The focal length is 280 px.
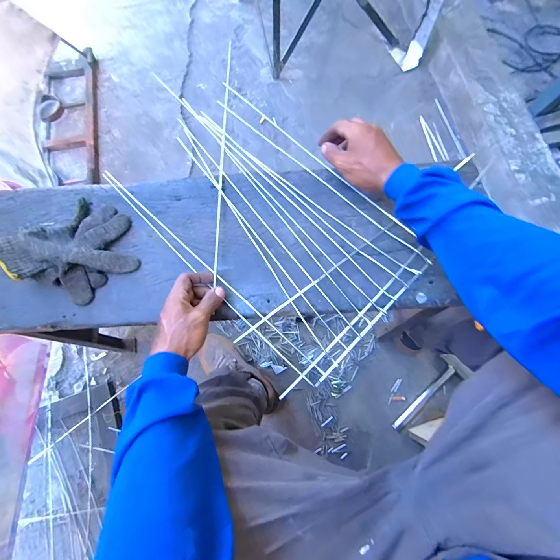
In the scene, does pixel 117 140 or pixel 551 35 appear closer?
pixel 117 140

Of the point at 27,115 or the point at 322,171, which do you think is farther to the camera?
the point at 27,115

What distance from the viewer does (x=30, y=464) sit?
2.395 ft

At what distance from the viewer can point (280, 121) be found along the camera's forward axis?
0.961m

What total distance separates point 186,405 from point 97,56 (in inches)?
53.33

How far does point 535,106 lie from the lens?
112.1 cm

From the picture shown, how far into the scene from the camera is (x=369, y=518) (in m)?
0.374

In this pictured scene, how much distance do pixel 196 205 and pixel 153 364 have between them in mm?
280

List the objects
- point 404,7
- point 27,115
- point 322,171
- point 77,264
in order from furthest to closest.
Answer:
point 404,7 > point 27,115 > point 322,171 > point 77,264

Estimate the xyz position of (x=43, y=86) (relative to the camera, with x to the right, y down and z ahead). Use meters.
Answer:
(-0.805, -0.657, 0.959)

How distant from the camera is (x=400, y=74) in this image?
3.306 ft

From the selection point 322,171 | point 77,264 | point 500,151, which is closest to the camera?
point 77,264

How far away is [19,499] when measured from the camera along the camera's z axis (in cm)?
68.5

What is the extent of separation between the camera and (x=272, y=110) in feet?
3.201

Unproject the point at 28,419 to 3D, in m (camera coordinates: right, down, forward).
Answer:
(-0.643, 0.358, 0.723)

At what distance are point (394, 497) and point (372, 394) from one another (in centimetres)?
40.3

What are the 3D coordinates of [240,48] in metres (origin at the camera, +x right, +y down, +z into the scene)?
(-0.146, -0.850, 1.034)

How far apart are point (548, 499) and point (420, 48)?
4.072ft

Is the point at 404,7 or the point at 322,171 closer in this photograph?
the point at 322,171

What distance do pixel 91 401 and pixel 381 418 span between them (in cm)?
79.7

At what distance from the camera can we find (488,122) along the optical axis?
33.62 inches

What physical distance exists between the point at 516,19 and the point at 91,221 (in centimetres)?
209.8

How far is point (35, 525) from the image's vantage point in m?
0.733
